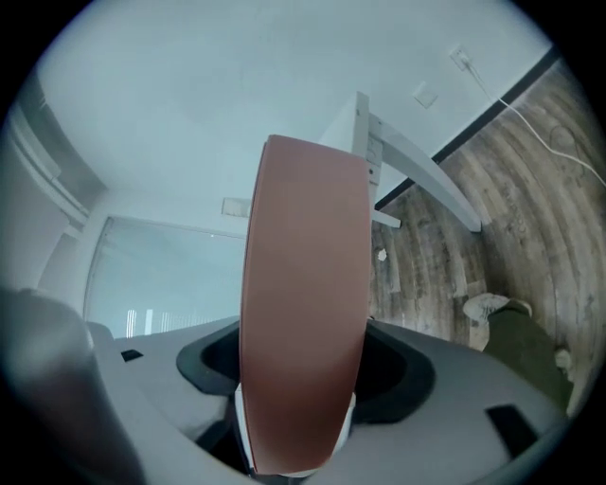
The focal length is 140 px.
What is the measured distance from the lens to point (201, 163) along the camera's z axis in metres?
0.690

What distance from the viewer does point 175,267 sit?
80.1 centimetres

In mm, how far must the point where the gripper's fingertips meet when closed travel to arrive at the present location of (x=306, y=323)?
26

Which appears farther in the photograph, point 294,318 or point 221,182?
point 221,182

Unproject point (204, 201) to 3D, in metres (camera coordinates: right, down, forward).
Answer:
(-0.785, -0.343, 0.985)

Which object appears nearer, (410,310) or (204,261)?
(410,310)

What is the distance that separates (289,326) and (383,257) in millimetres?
1012

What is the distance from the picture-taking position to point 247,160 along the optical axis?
0.698 metres

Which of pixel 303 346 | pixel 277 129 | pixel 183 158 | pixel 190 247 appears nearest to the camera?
pixel 303 346

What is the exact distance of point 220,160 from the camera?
686 millimetres

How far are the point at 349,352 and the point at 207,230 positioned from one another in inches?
44.98

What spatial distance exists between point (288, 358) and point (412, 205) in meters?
1.001

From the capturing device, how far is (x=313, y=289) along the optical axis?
0.286 ft

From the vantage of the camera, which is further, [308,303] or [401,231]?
[401,231]

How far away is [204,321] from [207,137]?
1084mm

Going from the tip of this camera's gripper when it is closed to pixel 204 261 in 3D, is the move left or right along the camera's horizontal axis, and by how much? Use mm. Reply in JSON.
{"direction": "left", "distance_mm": 682}

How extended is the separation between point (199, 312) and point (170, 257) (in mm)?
447

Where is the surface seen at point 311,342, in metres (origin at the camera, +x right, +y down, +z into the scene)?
(0.006, 0.063, 0.080)

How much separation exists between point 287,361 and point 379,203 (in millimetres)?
1081

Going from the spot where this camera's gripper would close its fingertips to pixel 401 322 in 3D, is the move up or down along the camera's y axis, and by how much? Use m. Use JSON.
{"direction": "down", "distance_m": 0.416}

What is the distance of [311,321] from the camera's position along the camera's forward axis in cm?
8.3

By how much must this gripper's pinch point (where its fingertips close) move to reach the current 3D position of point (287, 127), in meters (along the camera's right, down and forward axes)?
(-0.062, -0.568, 0.417)

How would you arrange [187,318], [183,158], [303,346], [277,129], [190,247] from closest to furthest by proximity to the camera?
1. [303,346]
2. [277,129]
3. [183,158]
4. [187,318]
5. [190,247]

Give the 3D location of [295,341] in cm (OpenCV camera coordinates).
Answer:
(-0.4, 6.1, 7.9)

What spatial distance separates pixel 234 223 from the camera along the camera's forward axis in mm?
1006

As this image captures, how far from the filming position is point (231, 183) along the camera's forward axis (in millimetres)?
860

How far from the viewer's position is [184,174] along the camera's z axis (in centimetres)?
75.8
